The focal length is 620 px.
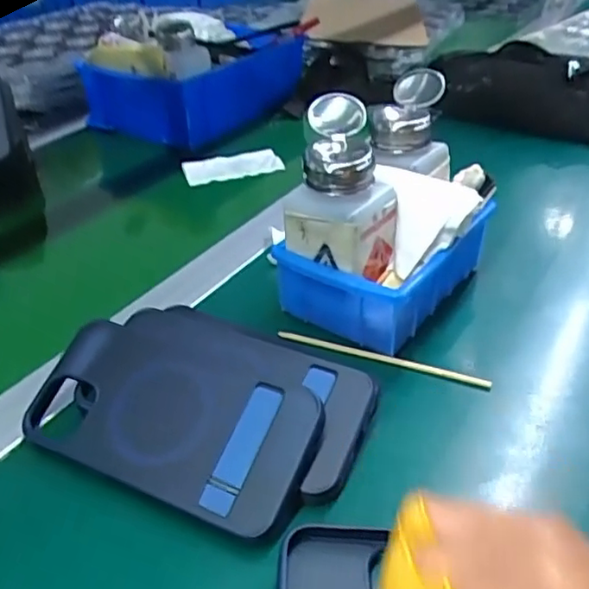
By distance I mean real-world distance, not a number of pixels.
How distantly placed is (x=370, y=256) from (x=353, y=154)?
2.39 inches

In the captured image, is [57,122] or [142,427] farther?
[57,122]

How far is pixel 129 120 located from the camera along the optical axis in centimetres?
68.2

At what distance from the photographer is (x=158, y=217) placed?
29.21 inches

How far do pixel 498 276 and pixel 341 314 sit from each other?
0.461 ft

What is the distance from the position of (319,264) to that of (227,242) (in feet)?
0.448

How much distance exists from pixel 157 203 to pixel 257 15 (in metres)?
0.517

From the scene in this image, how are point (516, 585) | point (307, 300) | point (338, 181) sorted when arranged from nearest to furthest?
point (516, 585), point (338, 181), point (307, 300)

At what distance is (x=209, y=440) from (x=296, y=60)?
0.599 metres

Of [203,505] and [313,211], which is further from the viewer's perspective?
[313,211]

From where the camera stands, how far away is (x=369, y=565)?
0.261m

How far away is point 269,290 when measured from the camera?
17.08 inches

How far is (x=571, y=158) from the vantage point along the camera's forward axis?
1.990 ft

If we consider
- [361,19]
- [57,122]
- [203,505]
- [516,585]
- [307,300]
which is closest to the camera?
[516,585]

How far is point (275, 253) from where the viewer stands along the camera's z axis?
0.381m

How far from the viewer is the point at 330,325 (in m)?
0.389

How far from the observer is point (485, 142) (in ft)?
2.066

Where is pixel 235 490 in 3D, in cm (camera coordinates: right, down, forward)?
(-2.7, 8.8, 27.9)

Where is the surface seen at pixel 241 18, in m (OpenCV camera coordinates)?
(-0.089, -0.464, 1.045)

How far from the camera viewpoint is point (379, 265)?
37.6 cm

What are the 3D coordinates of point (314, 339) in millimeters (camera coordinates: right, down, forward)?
(13, 28, 383)

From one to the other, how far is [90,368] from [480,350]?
235 mm

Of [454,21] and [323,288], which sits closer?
[323,288]
